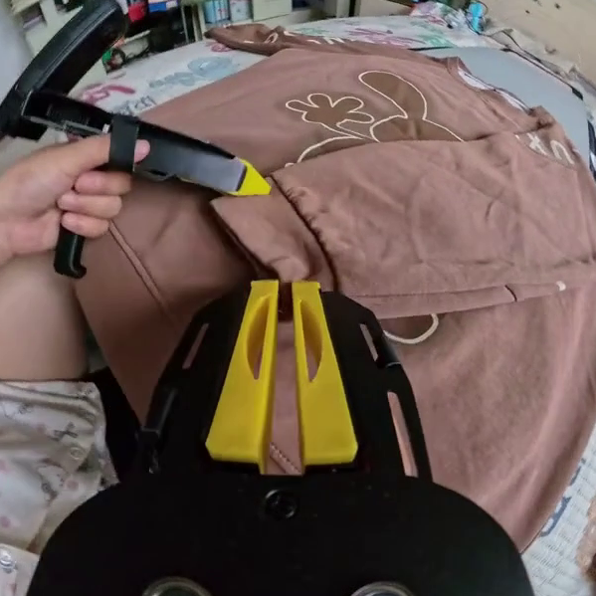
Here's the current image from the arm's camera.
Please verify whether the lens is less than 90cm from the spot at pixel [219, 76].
yep

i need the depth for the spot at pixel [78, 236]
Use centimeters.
18.2cm

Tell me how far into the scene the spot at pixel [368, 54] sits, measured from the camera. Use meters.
0.467m

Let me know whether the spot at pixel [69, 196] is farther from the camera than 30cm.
nope

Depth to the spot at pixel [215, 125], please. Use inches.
11.3in

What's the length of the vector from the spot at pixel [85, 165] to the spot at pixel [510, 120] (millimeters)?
624mm

